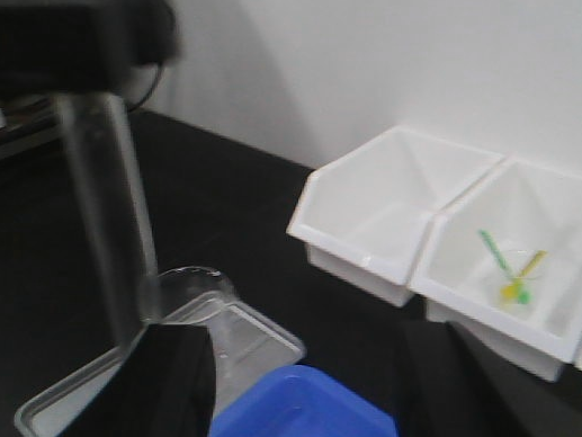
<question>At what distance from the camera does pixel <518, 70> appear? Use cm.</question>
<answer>62.7 centimetres</answer>
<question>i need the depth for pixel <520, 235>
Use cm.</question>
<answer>68.6 centimetres</answer>
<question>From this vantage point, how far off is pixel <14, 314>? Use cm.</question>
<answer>64.5 centimetres</answer>
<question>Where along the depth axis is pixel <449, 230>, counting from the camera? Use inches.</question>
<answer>22.6 inches</answer>
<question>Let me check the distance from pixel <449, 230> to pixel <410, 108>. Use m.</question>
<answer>0.230 metres</answer>
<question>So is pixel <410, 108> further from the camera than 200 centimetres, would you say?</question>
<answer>no</answer>
